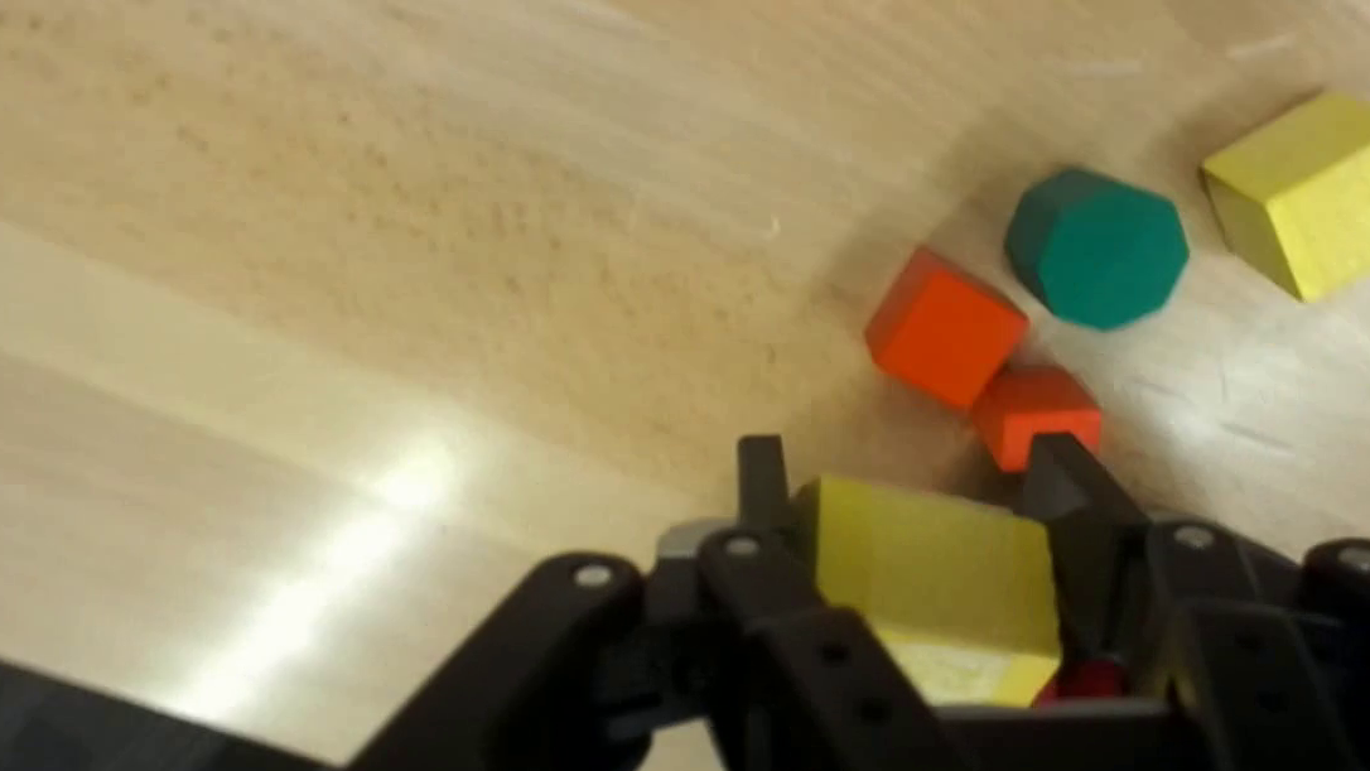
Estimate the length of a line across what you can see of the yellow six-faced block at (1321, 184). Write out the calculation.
Real size ≈ 5.0 cm
Endpoints: (1286, 113), (1366, 273)
Apparent size = √((1366 - 1286)² + (273 - 113)²) = 179 px
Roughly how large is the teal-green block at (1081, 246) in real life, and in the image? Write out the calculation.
Real size ≈ 4.8 cm
Endpoints: (1011, 223), (1177, 279)
Apparent size = √((1177 - 1011)² + (279 - 223)²) = 175 px
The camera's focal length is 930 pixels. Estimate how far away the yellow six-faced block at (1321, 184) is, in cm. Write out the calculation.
Distance = focal length × real size / apparent size = 930 × 5.0 / 179 = 26.0 cm
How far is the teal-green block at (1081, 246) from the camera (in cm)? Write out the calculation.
Distance = focal length × real size / apparent size = 930 × 4.8 / 175 = 25.5 cm
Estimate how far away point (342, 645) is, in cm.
33.8
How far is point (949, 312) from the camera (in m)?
0.257
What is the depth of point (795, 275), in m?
0.280
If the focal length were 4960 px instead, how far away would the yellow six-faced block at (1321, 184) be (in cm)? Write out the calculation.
Distance = focal length × real size / apparent size = 4960 × 5.0 / 179 = 138.5 cm
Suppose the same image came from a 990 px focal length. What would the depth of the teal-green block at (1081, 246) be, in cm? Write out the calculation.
Distance = focal length × real size / apparent size = 990 × 4.8 / 175 = 27.2 cm
